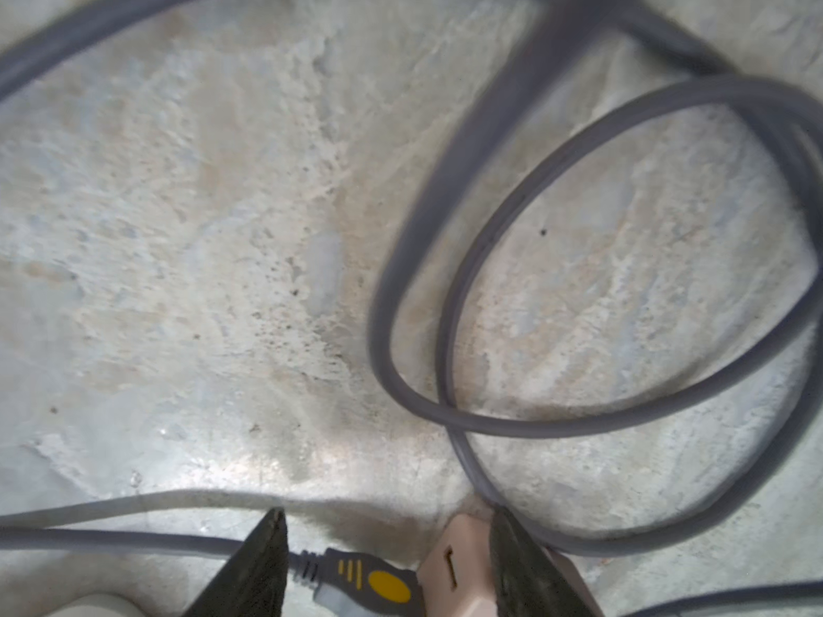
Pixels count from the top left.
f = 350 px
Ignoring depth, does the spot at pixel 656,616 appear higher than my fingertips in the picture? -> no
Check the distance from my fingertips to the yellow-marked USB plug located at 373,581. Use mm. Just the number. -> 20
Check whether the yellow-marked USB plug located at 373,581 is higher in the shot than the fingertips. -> no
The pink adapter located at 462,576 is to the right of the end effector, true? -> yes
